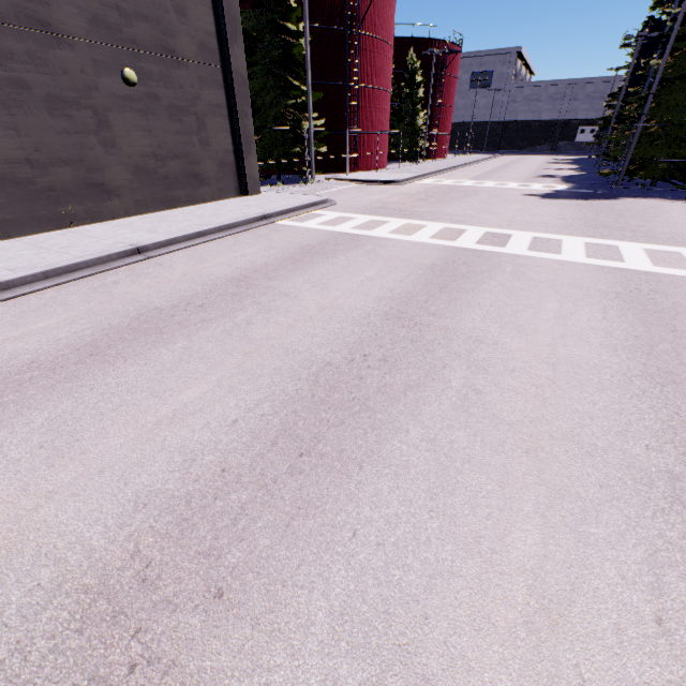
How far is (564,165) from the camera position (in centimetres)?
3697

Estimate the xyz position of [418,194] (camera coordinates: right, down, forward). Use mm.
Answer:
(4158, -8169, 18875)

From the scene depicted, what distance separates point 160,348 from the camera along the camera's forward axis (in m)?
5.16

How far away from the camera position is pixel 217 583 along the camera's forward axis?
2436mm

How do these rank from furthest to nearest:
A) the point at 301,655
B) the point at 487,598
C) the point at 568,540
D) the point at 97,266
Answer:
1. the point at 97,266
2. the point at 568,540
3. the point at 487,598
4. the point at 301,655

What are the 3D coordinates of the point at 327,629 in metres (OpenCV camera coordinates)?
(-0.10, 1.84, 2.20)

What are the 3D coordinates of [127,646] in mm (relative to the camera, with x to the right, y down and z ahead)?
(-1344, 1891, 2135)

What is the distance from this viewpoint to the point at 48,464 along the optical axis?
131 inches

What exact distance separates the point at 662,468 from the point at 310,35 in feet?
90.8

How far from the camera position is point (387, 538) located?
2703 millimetres

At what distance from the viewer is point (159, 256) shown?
30.1ft

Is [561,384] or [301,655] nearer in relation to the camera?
[301,655]

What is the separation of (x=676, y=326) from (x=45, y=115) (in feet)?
52.0

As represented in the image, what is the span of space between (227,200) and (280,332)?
12.5 metres

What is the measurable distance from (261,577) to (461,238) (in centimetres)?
1049

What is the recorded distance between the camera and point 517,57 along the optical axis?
199 feet

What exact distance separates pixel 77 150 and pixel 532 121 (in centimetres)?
8040

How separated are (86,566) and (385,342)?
161 inches

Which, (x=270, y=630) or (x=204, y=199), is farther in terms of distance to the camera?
(x=204, y=199)

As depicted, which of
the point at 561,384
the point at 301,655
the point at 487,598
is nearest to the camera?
the point at 301,655

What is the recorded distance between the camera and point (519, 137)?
6844cm

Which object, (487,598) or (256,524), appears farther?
(256,524)

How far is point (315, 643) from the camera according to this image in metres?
2.14
